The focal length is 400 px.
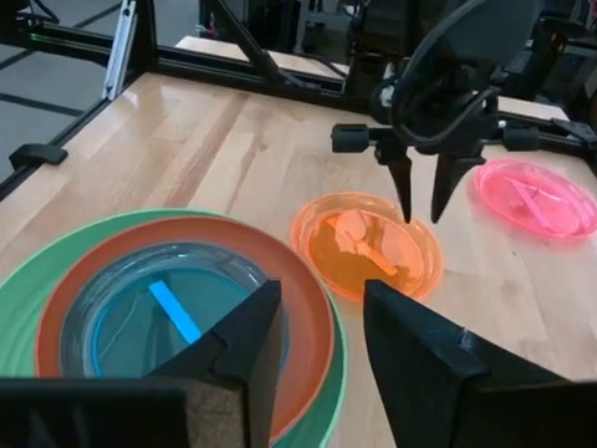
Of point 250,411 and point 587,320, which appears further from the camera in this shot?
point 587,320

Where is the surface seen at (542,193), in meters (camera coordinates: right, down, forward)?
(0.329, -0.041, 0.554)

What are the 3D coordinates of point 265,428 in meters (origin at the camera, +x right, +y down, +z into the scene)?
(-0.007, 0.041, 0.079)

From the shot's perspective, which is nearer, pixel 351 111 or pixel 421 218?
pixel 421 218

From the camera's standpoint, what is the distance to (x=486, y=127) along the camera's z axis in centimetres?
31.3

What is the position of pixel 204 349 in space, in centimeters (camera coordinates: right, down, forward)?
(-1.6, 2.1, 6.6)

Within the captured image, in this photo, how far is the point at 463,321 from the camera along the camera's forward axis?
37.9 cm

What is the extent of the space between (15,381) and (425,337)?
0.06m

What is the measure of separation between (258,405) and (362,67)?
618 millimetres

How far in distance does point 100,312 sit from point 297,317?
14.3cm

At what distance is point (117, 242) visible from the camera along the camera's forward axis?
310 millimetres

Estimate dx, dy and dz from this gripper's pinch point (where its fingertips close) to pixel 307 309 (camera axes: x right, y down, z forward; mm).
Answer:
(1, 46, 197)

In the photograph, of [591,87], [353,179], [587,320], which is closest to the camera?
[587,320]

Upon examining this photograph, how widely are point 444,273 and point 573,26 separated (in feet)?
10.03

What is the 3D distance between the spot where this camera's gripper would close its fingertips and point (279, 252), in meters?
0.23

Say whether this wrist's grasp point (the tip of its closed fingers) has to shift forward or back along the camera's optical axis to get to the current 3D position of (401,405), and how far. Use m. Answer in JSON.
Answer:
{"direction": "back", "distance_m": 0.028}

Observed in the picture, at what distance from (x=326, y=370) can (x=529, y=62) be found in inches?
114.98

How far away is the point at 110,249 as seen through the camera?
0.30 metres

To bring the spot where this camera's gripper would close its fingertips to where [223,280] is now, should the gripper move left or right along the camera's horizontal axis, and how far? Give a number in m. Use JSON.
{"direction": "left", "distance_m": 0.067}

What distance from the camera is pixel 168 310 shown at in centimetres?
30.1

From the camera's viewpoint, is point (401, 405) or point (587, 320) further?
point (587, 320)

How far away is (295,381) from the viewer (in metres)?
0.26

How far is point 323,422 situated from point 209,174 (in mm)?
321

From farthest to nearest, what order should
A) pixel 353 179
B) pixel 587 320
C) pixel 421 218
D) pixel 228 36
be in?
pixel 228 36 → pixel 353 179 → pixel 421 218 → pixel 587 320

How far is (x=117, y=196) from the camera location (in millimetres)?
435

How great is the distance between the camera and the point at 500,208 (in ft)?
1.69

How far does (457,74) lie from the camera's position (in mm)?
290
